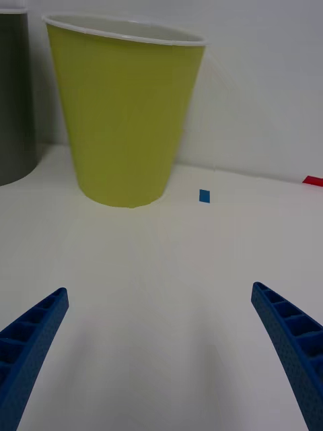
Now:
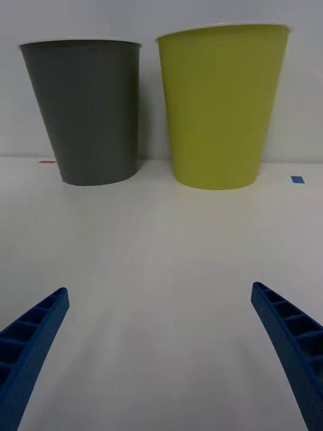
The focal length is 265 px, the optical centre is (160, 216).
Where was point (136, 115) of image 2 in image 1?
[29, 103]
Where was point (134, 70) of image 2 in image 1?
[20, 49]
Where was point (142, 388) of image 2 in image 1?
out of view
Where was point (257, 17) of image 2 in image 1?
[182, 2]
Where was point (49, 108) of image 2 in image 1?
out of view
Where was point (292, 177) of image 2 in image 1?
[200, 191]
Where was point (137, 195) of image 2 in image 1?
[28, 210]
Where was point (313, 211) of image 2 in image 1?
[207, 246]
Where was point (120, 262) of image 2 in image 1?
out of view
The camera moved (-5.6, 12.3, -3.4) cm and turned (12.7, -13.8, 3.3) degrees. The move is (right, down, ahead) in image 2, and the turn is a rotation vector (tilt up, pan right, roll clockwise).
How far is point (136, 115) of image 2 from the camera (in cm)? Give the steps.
In image 1: (29, 103)
Lens distortion: small
Without the rotation = (29, 103) rotated by (-12.7, 13.8, -3.3) degrees = (103, 179)
Parallax in y = 179 - 115 = 64 px
Pixels from centre = 179 - 216 = -37 px
Depth = (focal length × move down - pixels from centre × move ahead) / parallax = (265 × 12.3 - (-37) × (-3.4)) / 64 = (3259.5 - 125.8) / 64 = 3133.7 / 64 = 49.0 cm
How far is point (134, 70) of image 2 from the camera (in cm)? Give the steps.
In image 1: (20, 49)
Lens distortion: small
Without the rotation = (20, 49) rotated by (-12.7, 13.8, -3.3) degrees = (97, 137)
Parallax in y = 137 - 70 = 67 px
Pixels from centre = 137 - 216 = -79 px
Depth = (focal length × move down - pixels from centre × move ahead) / parallax = (265 × 12.3 - (-79) × (-3.4)) / 67 = (3259.5 - 268.6) / 67 = 2990.9 / 67 = 44.6 cm
